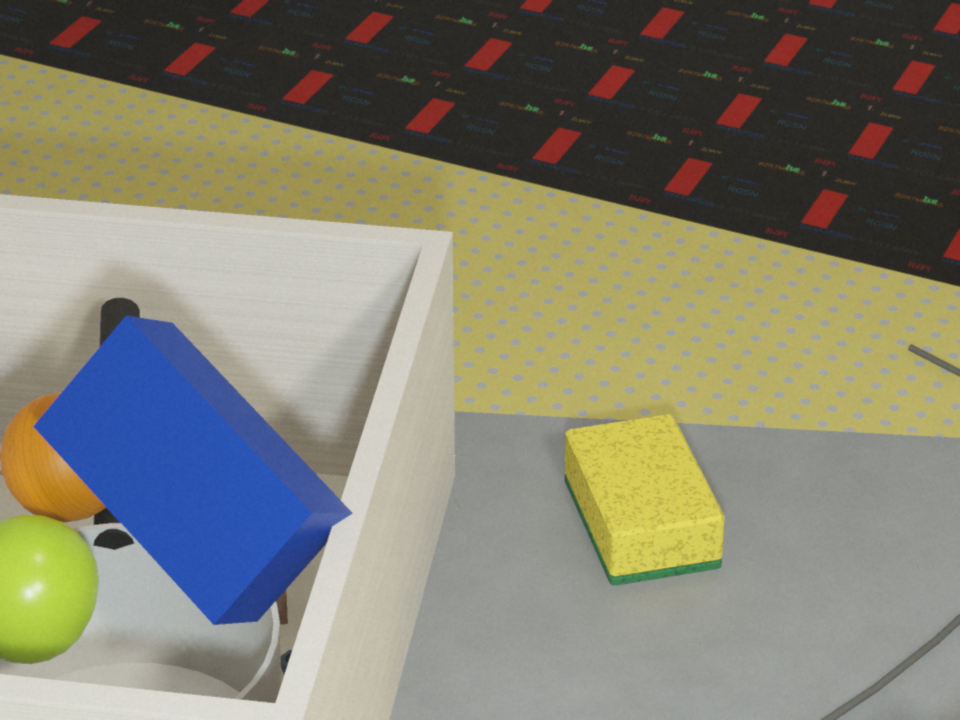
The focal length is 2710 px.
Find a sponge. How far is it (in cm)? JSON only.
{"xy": [643, 500], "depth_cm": 151.0}
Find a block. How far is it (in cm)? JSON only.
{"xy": [191, 470], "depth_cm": 127.0}
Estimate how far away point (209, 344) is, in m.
1.54
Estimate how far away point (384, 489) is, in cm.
133.9
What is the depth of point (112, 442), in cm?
128.6
